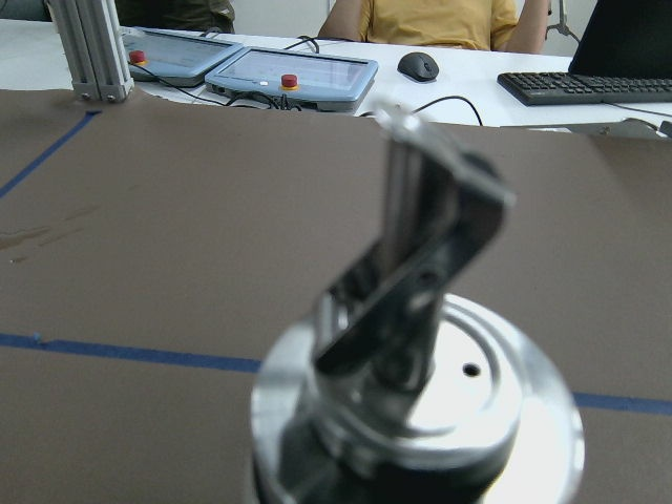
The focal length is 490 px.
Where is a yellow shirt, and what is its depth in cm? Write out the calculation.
Position in the image: (465, 23)
Opposite edges: (360, 25), (515, 25)
Apparent size = 515 − 360 = 155 px
Physical size ≈ 43.7 cm
Depth = focal length × physical size / apparent size = 490 × 43.7 / 155 = 138.1 cm
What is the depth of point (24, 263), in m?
0.379
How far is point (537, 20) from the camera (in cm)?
129.5
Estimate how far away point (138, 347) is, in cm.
32.0
